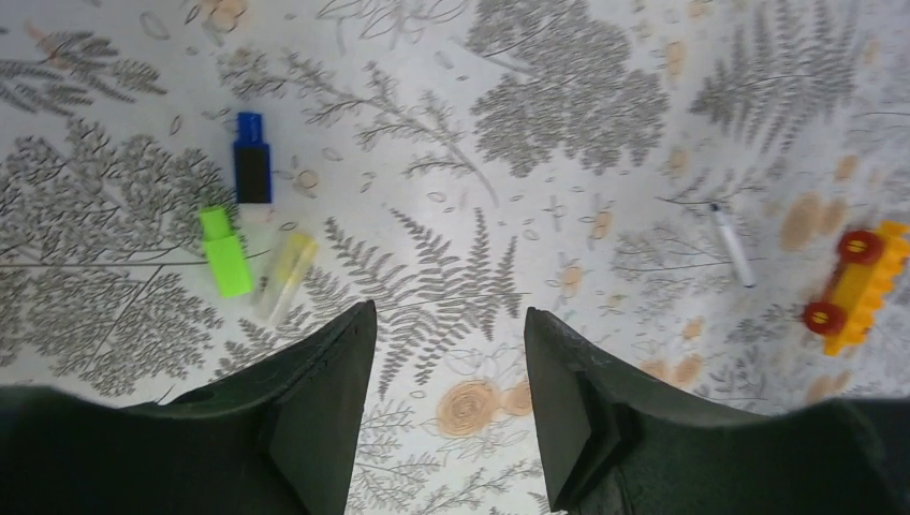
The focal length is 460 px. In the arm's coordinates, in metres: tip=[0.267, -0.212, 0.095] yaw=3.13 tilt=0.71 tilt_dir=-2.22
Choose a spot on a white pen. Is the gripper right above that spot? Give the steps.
White pen: pixel (724, 227)
Where the gripper would land: (377, 255)
Error right in the picture ~ 0.233 m
Error up in the picture ~ -0.008 m, ignoring height (the point only appears above the landing spot because of the viewpoint)
Picture right, in the arm's axes = (cos(yaw), sin(yaw)) = (cos(3.13), sin(3.13)) = (-1.000, 0.012)
Picture up, in the arm's axes = (-sin(yaw), cos(yaw)) = (-0.012, -1.000)
Move = error right * picture right + error up * picture up = 0.233 * (-1.000, 0.012) + (-0.008) * (-0.012, -1.000) = (-0.233, 0.011) m
New position = tip + move = (0.267, -0.212) + (-0.233, 0.011) = (0.034, -0.201) m
Distance to move = sqrt((-0.233)**2 + 0.011**2) = 0.233 m
Lined up (within 0.02 m)? 0.233 >= 0.02, so no
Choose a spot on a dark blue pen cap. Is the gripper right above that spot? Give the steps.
Dark blue pen cap: pixel (248, 118)
Where the gripper would land: (377, 255)
Error right in the picture ~ -0.048 m
Error up in the picture ~ 0.061 m
Picture right, in the arm's axes = (cos(yaw), sin(yaw)) = (cos(3.13), sin(3.13)) = (-1.000, 0.012)
Picture up, in the arm's axes = (-sin(yaw), cos(yaw)) = (-0.012, -1.000)
Move = error right * picture right + error up * picture up = -0.048 * (-1.000, 0.012) + 0.061 * (-0.012, -1.000) = (0.047, -0.062) m
New position = tip + move = (0.267, -0.212) + (0.047, -0.062) = (0.314, -0.274) m
Distance to move = sqrt(0.047**2 + (-0.062)**2) = 0.078 m
Lined up (within 0.02 m)? 0.078 >= 0.02, so no
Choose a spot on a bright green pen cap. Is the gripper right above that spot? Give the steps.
Bright green pen cap: pixel (222, 246)
Where the gripper would land: (377, 255)
Error right in the picture ~ -0.063 m
Error up in the picture ~ 0.015 m
Picture right, in the arm's axes = (cos(yaw), sin(yaw)) = (cos(3.13), sin(3.13)) = (-1.000, 0.012)
Picture up, in the arm's axes = (-sin(yaw), cos(yaw)) = (-0.012, -1.000)
Move = error right * picture right + error up * picture up = -0.063 * (-1.000, 0.012) + 0.015 * (-0.012, -1.000) = (0.063, -0.016) m
New position = tip + move = (0.267, -0.212) + (0.063, -0.016) = (0.330, -0.228) m
Distance to move = sqrt(0.063**2 + (-0.016)**2) = 0.065 m
Lined up (within 0.02 m)? 0.065 >= 0.02, so no
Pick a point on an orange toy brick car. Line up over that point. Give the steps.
Orange toy brick car: pixel (874, 251)
Where the gripper would land: (377, 255)
Error right in the picture ~ 0.400 m
Error up in the picture ~ -0.041 m
Picture right, in the arm's axes = (cos(yaw), sin(yaw)) = (cos(3.13), sin(3.13)) = (-1.000, 0.012)
Picture up, in the arm's axes = (-sin(yaw), cos(yaw)) = (-0.012, -1.000)
Move = error right * picture right + error up * picture up = 0.400 * (-1.000, 0.012) + (-0.041) * (-0.012, -1.000) = (-0.400, 0.046) m
New position = tip + move = (0.267, -0.212) + (-0.400, 0.046) = (-0.133, -0.166) m
Distance to move = sqrt((-0.400)**2 + 0.046**2) = 0.403 m
Lined up before the move (within 0.02 m)? 0.403 >= 0.02, so no
